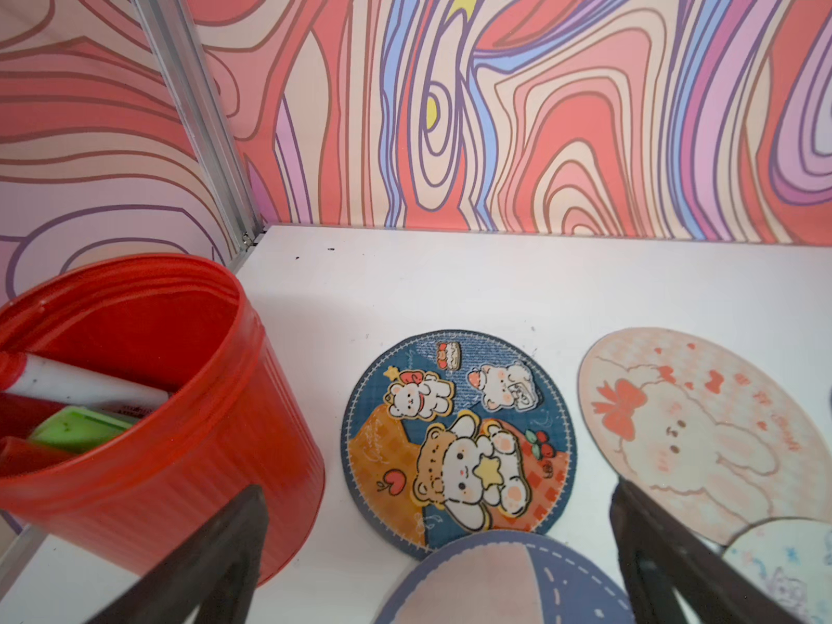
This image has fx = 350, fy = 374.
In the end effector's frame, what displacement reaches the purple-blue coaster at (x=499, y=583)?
Estimate: 39 millimeters right, 140 millimeters down and 52 millimeters forward.
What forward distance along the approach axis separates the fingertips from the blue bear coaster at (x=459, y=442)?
Around 131 millimeters forward.
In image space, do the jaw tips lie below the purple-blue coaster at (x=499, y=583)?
No.
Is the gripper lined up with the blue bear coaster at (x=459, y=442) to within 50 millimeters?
no
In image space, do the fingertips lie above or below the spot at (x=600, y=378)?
The fingertips appear below the spot at (x=600, y=378) in the image.
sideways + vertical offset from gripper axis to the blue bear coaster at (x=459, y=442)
To line the gripper up with the blue bear coaster at (x=459, y=442) in its own frame, it should move 20 millimeters right and 118 millimeters down.
